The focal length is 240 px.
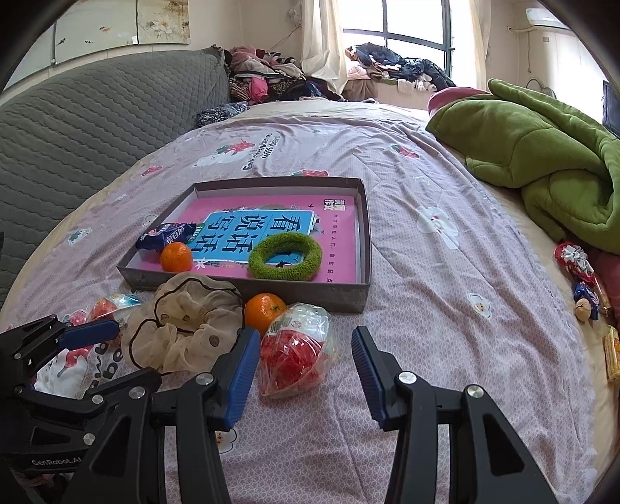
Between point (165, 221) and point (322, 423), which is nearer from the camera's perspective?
point (322, 423)

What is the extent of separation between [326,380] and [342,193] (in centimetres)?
28.7

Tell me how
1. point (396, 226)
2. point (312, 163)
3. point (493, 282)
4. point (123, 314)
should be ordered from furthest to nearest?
point (312, 163) → point (396, 226) → point (493, 282) → point (123, 314)

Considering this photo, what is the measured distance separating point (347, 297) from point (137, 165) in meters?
0.89

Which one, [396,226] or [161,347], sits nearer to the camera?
[161,347]

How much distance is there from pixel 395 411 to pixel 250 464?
127 mm

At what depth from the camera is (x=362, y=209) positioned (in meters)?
0.31

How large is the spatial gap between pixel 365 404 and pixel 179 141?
1020mm

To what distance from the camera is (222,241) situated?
11.68 inches

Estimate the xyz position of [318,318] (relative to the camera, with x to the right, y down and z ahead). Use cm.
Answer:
(0.7, 3.2, 16.0)

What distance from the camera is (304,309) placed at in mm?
166

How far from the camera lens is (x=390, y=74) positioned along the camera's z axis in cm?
187.1

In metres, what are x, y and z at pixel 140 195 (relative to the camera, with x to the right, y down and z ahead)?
(-0.401, -0.182, 0.446)

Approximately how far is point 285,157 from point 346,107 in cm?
92.3

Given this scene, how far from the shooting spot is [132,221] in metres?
0.36

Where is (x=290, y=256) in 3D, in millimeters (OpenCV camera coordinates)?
(-20, -18, 271)

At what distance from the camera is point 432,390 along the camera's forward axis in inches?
2.67

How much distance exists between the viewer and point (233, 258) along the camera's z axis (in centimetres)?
27.2

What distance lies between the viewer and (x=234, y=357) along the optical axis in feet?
0.31

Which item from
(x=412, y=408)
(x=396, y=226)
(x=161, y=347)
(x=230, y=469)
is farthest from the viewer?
(x=396, y=226)

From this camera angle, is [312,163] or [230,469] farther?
[312,163]

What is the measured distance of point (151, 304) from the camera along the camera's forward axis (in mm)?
178

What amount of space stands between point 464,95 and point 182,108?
1.32 meters
